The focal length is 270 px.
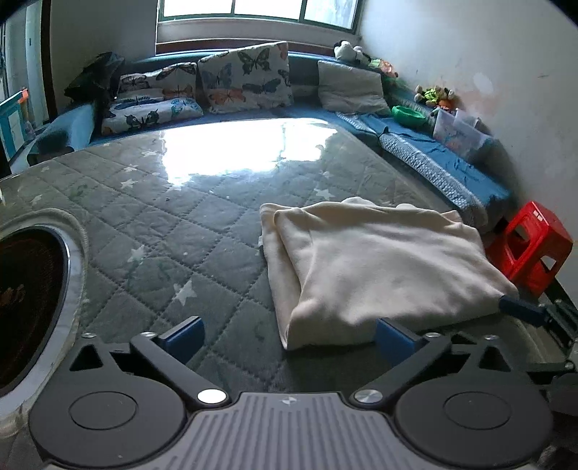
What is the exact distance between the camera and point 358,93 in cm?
166.2

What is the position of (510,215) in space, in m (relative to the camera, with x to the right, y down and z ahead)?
(1.443, -0.267, 1.286)

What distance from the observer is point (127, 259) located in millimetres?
208

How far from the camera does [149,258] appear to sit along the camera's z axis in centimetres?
21.2

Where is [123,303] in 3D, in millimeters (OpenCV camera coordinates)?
(-131, 37, 180)

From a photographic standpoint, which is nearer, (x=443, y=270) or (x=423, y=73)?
(x=443, y=270)

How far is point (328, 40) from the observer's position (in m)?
1.954

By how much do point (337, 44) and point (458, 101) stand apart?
1.057 m

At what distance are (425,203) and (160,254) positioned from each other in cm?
33.8

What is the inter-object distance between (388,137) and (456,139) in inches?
20.29

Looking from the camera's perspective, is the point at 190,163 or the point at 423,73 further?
the point at 423,73

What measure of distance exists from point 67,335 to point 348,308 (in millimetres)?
226

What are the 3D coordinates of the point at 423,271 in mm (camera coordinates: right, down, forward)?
(130, 15, 237)

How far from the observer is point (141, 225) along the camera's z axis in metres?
0.237

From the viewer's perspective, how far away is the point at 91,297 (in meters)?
0.178

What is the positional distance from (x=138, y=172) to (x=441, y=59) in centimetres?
224.5

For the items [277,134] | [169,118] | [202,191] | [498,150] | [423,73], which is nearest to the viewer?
[202,191]

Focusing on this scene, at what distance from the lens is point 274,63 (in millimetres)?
1369

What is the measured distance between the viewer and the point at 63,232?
0.708 feet

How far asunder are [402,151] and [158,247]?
150.4 cm

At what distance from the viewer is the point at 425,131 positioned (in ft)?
5.273

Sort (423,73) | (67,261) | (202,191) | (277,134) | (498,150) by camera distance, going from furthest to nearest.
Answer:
1. (423,73)
2. (498,150)
3. (277,134)
4. (202,191)
5. (67,261)
